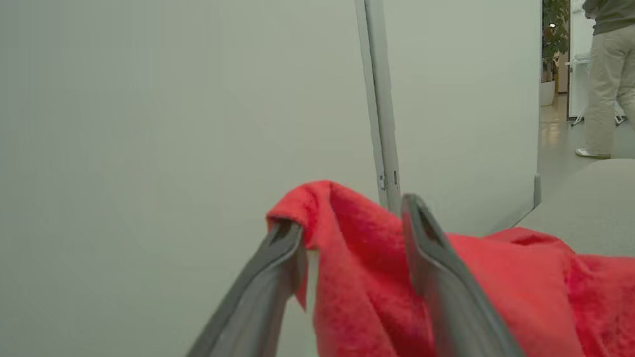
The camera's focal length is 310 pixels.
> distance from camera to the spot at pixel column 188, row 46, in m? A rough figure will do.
Approximately 0.47 m.
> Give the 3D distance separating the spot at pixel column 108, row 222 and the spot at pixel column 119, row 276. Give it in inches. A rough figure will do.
Around 3 in.
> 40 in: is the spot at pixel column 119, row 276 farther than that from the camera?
no
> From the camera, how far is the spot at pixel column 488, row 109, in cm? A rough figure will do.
It's about 99 cm away.
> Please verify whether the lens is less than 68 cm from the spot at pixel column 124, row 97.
yes
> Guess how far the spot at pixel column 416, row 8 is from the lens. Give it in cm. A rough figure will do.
About 74 cm from the camera.
